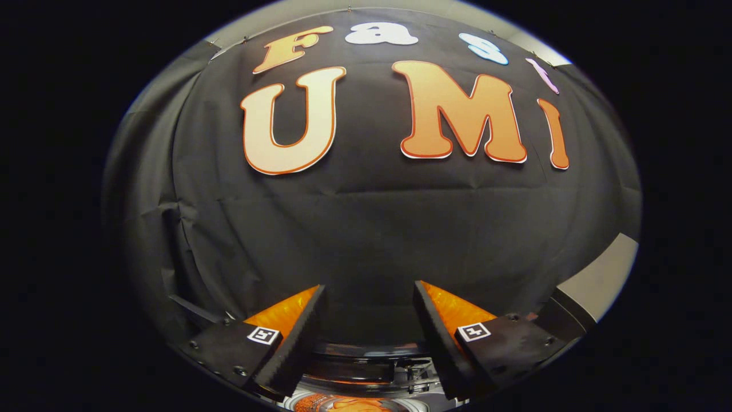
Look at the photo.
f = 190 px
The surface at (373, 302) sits 518 mm from the camera.
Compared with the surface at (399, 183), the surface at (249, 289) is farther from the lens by 138 mm.
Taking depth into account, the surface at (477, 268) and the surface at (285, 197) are 586 mm apart.
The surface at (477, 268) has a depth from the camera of 462 mm.
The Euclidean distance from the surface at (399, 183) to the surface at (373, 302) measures 411 mm.
